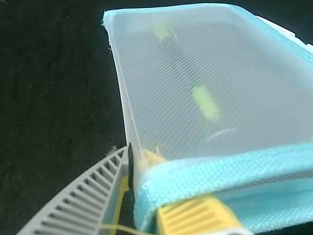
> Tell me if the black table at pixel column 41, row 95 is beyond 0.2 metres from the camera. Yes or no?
Yes
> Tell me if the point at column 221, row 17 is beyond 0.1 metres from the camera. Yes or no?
Yes
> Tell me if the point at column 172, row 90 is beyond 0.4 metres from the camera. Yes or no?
No
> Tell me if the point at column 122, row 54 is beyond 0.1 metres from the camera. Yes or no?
Yes
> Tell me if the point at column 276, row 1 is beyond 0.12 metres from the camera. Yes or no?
Yes
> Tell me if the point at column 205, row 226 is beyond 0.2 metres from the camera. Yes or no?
No
